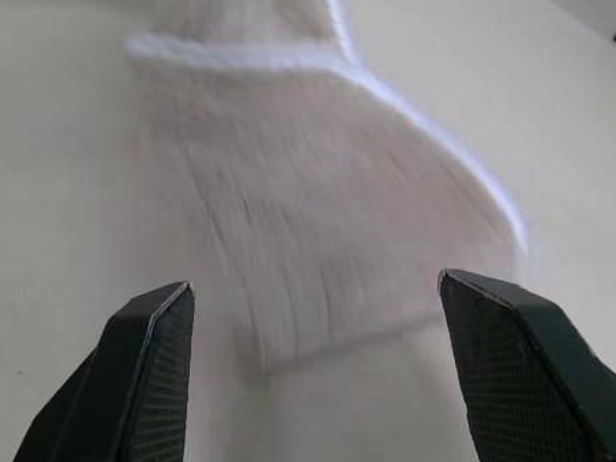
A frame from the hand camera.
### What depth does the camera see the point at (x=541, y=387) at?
0.067 meters

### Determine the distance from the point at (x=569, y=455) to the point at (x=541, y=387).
0.008 meters

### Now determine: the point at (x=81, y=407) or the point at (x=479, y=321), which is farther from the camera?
The point at (x=479, y=321)

